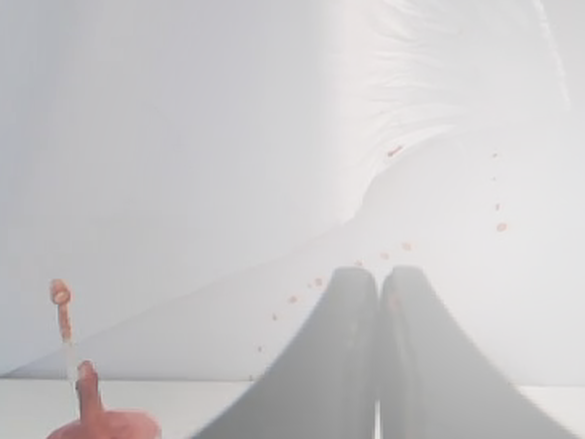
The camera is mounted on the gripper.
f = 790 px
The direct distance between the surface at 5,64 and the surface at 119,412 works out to 390 millimeters.
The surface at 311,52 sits 574 millimeters from the camera.
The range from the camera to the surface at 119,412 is 383 millimeters.
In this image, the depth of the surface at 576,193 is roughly 607 millimeters.
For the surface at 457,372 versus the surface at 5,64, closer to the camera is the surface at 457,372.
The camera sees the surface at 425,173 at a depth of 631 millimeters.
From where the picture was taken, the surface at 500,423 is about 74 millimeters away.
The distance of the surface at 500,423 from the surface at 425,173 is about 566 millimeters.
